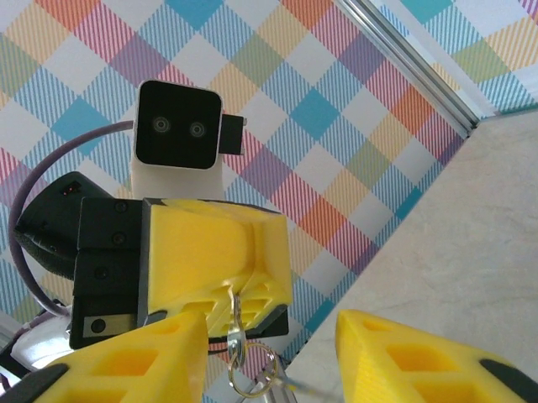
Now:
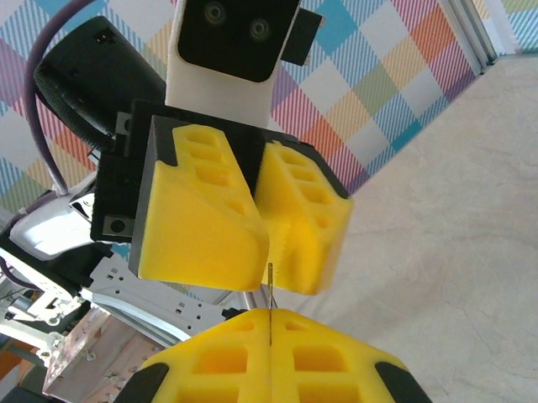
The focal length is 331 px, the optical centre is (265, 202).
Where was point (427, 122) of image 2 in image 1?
[426, 188]
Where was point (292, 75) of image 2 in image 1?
[286, 161]
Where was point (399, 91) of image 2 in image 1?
[392, 162]
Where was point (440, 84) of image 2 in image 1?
[430, 151]
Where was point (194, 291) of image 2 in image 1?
[210, 394]
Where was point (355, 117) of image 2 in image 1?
[353, 192]
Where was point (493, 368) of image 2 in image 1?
out of view
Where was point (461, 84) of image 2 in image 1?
[452, 148]
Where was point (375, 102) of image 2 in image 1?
[370, 176]
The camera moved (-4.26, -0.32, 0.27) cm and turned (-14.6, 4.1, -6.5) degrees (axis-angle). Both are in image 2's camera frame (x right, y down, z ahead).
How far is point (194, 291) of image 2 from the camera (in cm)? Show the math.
In image 1: (210, 394)
Lens distortion: small
Corrected for the turn = (210, 394) rotated by (14.6, -4.1, 6.5) degrees = (177, 288)
Disparity in x = 177 − 194 = -17 px
Pixels from centre = 177 − 265 = -88 px
Depth = (focal length × move right − pixels from centre × move ahead) ÷ disparity = (331 × (-4.26) − (-88) × 0.27) ÷ (-17) = (-1410.06 − (-23.76)) ÷ (-17) = -1386.3 ÷ (-17) = 81.5 cm
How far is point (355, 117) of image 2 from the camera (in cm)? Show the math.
In image 1: (353, 192)
Lens distortion: small
Corrected for the turn = (353, 192) rotated by (14.6, -4.1, 6.5) degrees = (336, 115)
Disparity in x = 336 − 355 = -19 px
Pixels from centre = 336 − 265 = 71 px
Depth = (focal length × move right − pixels from centre × move ahead) ÷ disparity = (331 × (-4.26) − 71 × 0.27) ÷ (-19) = (-1410.06 − 19.17) ÷ (-19) = -1429.23 ÷ (-19) = 75.2 cm
